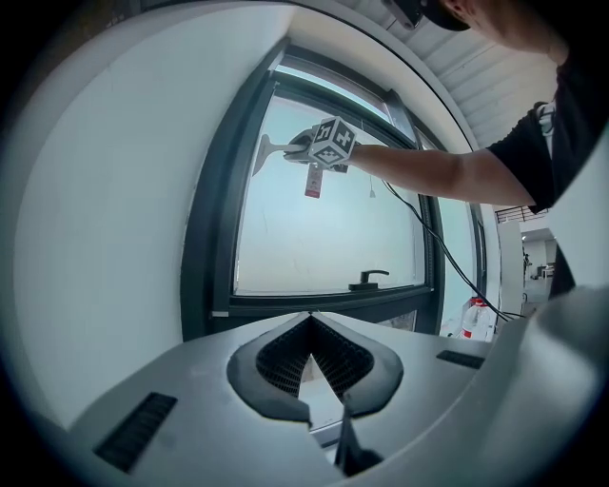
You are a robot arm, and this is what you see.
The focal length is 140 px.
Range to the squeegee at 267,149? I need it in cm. Approximately 35.2 cm.
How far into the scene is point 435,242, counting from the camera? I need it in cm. That's 56.0 cm.
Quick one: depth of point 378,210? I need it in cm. 54.5 cm from the camera.
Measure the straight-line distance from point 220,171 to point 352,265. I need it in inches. That's roughly 17.9 in.
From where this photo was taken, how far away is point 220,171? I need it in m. About 0.247 m.
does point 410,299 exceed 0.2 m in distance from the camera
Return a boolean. true
